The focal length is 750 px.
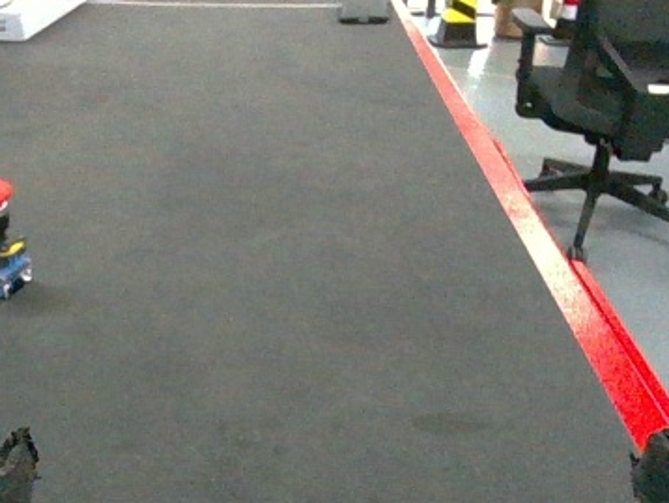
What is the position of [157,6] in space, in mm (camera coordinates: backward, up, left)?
(-1418, 464, 336)

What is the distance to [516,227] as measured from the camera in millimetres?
677

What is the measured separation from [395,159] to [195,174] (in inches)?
8.25

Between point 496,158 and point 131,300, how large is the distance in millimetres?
452

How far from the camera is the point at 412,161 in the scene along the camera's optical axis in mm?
794

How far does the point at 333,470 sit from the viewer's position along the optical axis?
39.2 centimetres

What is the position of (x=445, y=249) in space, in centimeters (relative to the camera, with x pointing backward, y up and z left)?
(-62.7, 0.1, -8.9)

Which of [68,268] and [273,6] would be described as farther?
[273,6]

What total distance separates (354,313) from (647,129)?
1.871 meters

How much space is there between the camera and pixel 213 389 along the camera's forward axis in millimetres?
442

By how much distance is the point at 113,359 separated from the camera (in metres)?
0.459

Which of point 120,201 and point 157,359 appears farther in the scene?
point 120,201

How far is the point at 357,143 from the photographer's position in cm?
83.5

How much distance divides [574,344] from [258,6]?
1.112m

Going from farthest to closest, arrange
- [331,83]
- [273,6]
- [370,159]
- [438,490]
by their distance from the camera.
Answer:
1. [273,6]
2. [331,83]
3. [370,159]
4. [438,490]

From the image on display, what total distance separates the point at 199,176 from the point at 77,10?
0.803 m

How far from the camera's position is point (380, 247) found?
2.042ft

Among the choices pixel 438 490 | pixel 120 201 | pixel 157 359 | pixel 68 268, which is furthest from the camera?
pixel 120 201

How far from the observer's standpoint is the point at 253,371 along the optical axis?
46.1 cm

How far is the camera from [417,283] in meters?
0.575

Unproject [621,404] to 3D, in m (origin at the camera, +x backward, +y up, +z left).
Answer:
(-0.460, -0.092, -0.169)

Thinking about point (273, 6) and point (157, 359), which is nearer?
point (157, 359)

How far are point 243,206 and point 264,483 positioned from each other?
0.341 meters
